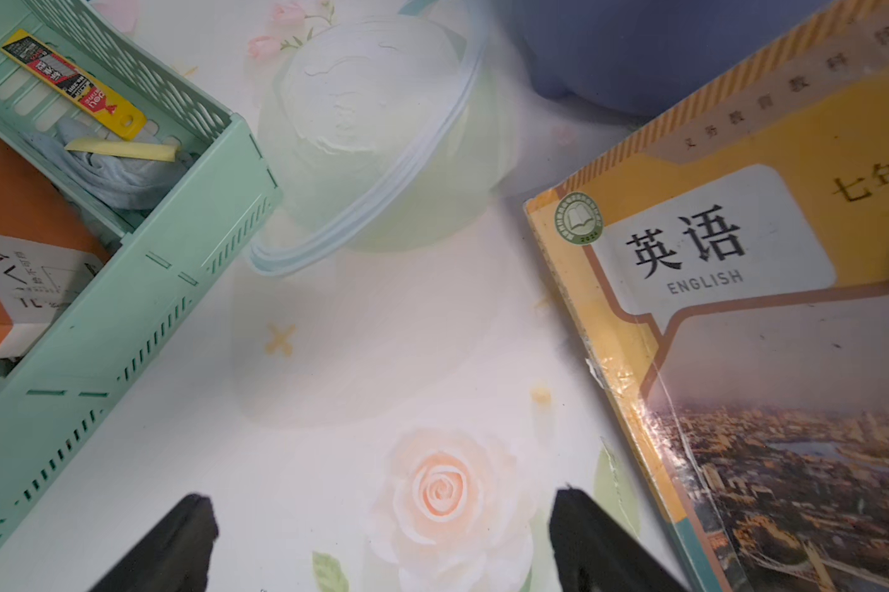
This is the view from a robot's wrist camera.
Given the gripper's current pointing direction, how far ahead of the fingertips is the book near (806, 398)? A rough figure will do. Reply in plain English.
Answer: The fingertips would draw level with the book near (806, 398) after a forward move of 7 centimetres.
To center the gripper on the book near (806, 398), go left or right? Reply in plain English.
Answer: Horizontally, the book near (806, 398) is offset from the gripper to the right.
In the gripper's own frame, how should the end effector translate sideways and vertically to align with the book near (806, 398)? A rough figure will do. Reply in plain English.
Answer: To line the gripper up with the book near (806, 398) in its own frame, it should move 18 centimetres right and 5 centimetres down.
